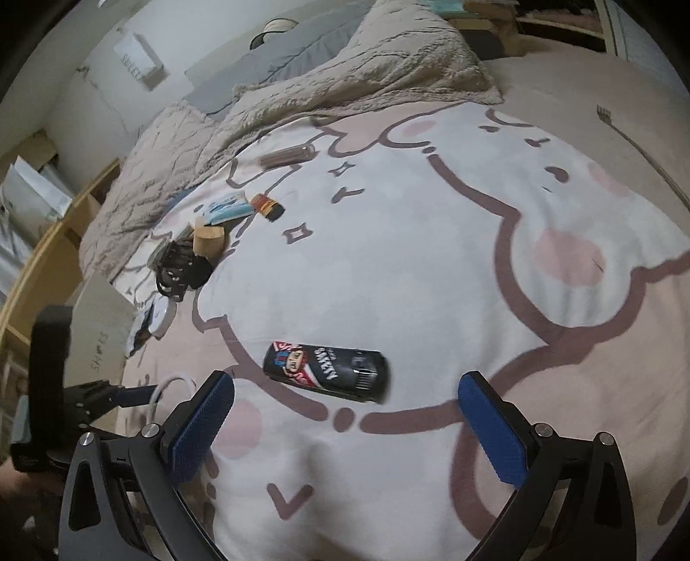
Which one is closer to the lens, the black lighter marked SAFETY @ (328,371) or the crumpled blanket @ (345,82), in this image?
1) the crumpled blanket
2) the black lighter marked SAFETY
2)
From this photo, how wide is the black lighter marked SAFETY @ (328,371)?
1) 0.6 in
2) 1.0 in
2)
